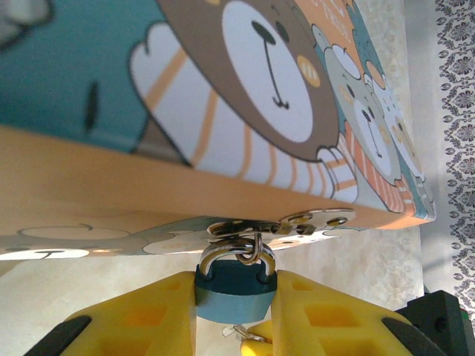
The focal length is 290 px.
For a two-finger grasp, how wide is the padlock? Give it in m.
0.024
